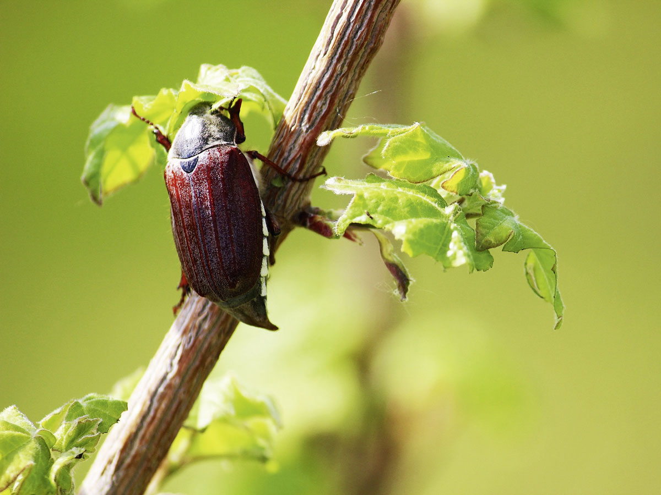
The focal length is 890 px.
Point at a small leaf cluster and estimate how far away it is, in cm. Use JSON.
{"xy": [438, 208], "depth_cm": 9.1}
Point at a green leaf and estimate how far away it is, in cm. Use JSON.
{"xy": [167, 112], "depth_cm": 10.9}
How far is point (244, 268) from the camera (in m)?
0.112
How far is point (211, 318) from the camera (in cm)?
10.8
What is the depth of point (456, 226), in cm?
9.0
